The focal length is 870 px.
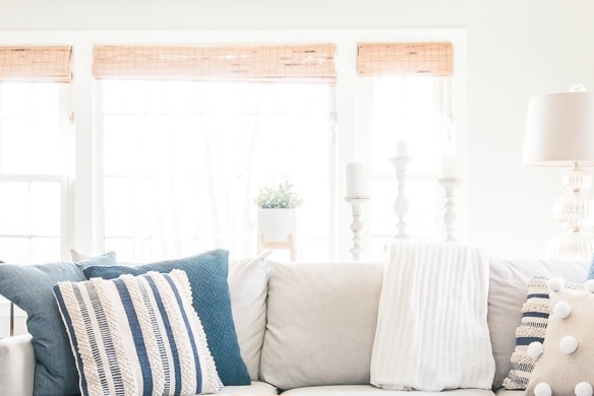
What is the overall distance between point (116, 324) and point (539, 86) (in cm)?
341

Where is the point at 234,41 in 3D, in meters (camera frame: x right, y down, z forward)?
(-0.37, -0.92, 5.23)

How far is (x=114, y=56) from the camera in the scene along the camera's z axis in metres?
5.22

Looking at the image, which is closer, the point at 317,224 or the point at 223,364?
the point at 223,364

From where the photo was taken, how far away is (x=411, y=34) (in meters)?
5.24

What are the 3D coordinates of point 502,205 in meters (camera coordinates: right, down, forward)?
(1.21, 0.05, 5.17)

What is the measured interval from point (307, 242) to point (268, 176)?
465 millimetres

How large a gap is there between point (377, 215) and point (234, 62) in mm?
1253

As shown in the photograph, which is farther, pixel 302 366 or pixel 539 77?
pixel 539 77

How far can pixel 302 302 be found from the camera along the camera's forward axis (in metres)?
3.11

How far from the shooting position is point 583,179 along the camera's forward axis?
4.07 m

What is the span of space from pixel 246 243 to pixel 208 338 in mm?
2419

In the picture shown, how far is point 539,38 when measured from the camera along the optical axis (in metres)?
5.24

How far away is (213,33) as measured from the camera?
206 inches

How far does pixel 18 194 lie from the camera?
521 cm

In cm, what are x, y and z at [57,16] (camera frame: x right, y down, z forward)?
(-142, -106, 523)

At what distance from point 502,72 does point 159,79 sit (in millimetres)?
2029

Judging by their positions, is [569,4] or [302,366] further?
[569,4]

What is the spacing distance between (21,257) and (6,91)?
3.28ft

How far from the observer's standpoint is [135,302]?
2719 millimetres

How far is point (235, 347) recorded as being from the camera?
9.48 feet
